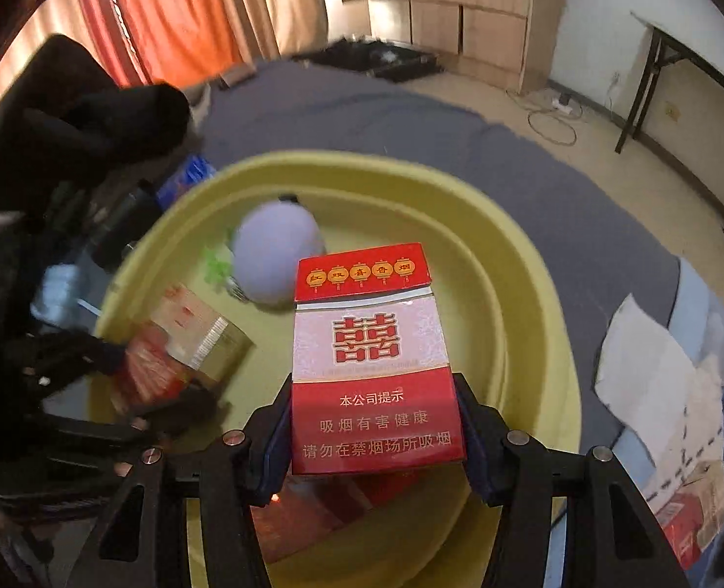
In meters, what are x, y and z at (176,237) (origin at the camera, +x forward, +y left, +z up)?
(0.206, 0.147, 0.045)

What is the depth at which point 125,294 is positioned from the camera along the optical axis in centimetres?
16.6

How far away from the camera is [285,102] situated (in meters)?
0.365

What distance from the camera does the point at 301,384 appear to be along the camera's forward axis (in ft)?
0.324

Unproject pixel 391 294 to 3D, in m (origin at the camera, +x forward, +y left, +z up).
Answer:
(0.116, -0.011, 0.000)

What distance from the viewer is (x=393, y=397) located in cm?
9.4

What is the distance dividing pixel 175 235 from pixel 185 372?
0.410 ft

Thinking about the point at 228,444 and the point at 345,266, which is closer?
the point at 228,444

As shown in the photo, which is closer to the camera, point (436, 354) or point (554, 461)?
point (554, 461)

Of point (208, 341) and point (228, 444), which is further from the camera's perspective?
point (208, 341)

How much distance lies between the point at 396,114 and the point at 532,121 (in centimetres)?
128.3

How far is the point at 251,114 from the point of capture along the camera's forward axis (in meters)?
0.364

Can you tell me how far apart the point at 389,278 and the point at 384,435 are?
6.0 centimetres

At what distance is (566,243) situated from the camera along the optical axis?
0.202 metres

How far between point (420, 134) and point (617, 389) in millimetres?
294

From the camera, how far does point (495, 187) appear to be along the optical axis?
0.240 metres

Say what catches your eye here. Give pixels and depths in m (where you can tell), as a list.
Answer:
- grey-blue cloth (420, 124): 0.295 m
- wooden cabinet (469, 21)
- beige tiled floor (591, 163): 0.966 m

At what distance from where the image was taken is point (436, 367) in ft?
0.319
